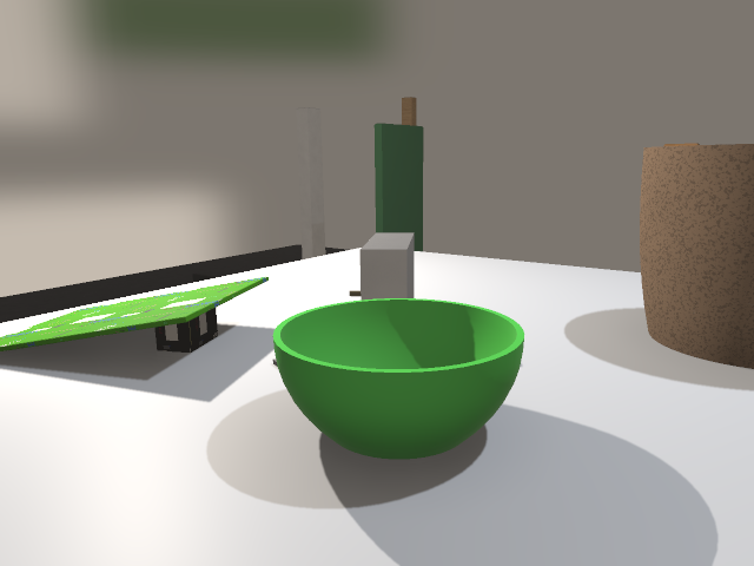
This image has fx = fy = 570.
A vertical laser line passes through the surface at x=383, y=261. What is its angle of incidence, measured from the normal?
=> 90°
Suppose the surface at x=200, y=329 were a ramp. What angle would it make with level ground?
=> 90°
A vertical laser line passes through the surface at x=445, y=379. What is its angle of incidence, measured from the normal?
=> 88°
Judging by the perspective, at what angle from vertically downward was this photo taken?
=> 78°
